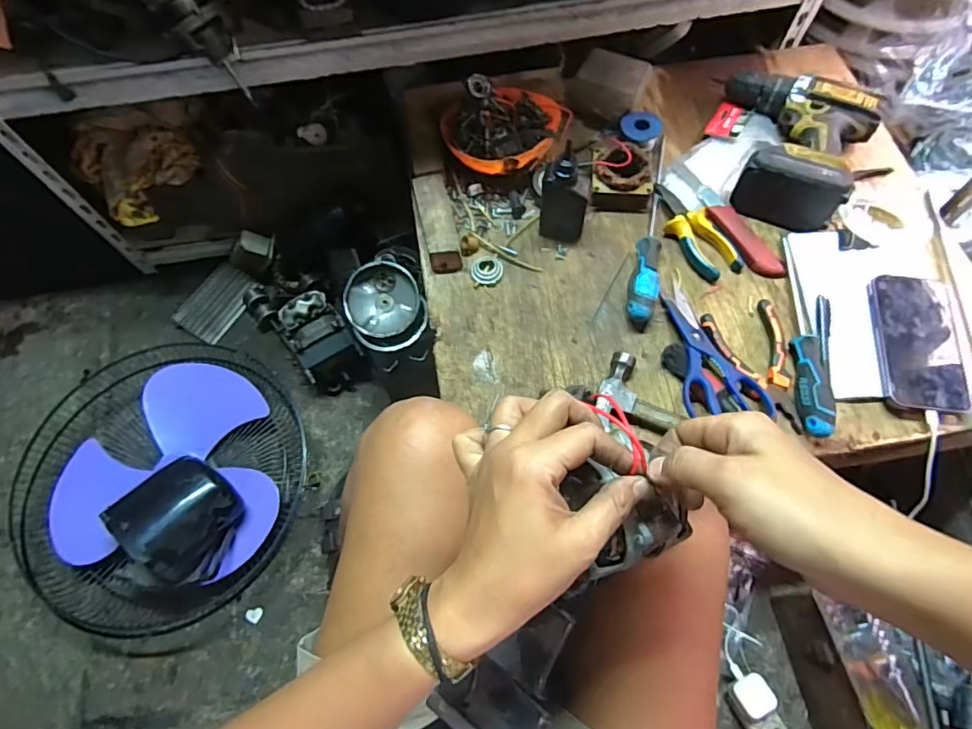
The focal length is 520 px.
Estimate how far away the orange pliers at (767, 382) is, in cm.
57.3
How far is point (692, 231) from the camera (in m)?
0.641
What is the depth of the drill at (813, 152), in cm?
65.1
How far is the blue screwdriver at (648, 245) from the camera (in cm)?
64.7
